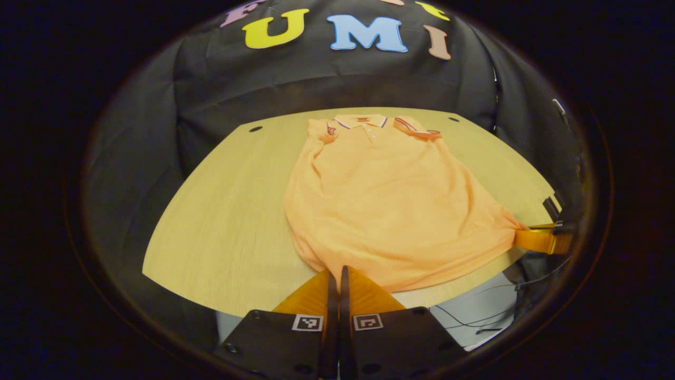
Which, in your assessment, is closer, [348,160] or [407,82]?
[348,160]

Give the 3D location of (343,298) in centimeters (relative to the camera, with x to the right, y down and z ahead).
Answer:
(0.3, 7.9, 9.2)

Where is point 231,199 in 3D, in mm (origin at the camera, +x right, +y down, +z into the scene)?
(-204, 11, 278)

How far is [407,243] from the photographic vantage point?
7.03 inches

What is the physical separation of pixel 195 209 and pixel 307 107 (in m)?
0.671

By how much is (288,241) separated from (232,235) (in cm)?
9.9

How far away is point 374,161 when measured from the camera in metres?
0.319

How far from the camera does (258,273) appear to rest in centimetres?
17.1

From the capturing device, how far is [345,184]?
272 mm

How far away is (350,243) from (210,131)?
3.226ft

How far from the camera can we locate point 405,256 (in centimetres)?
16.2

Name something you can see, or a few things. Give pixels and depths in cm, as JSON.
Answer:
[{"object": "orange shirt", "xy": [389, 206], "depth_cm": 22.8}, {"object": "black cloth wall", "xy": [327, 79], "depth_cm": 58.8}, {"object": "wooden table", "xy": [221, 221], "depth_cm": 23.7}]

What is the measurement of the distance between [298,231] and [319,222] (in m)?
0.029

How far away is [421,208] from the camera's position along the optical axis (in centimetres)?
21.8

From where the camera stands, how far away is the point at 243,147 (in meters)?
0.461

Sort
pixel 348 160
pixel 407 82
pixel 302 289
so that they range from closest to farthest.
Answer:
pixel 302 289, pixel 348 160, pixel 407 82

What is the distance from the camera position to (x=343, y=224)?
8.21 inches

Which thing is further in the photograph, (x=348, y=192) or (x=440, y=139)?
(x=440, y=139)
